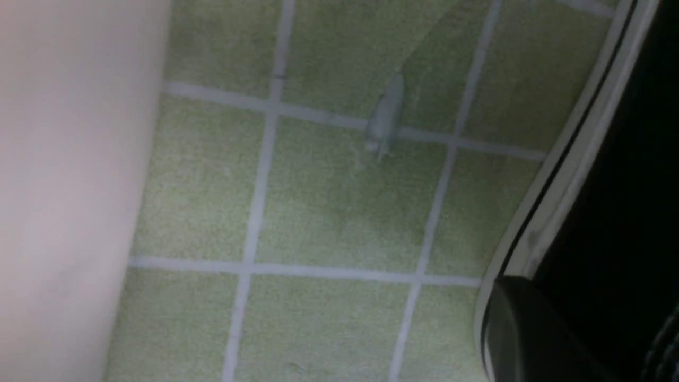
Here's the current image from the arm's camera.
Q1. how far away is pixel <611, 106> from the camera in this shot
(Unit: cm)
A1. It's roughly 11.0 centimetres from the lens.

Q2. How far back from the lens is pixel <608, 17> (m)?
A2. Pixel <608, 17> sits about 0.134 metres away.

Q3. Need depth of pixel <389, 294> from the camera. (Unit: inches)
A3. About 5.6 inches.

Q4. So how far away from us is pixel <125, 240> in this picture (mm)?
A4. Looks like 112 millimetres.

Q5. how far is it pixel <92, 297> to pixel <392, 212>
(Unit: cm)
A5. Estimated: 7.8 centimetres.

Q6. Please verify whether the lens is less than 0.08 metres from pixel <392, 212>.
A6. no

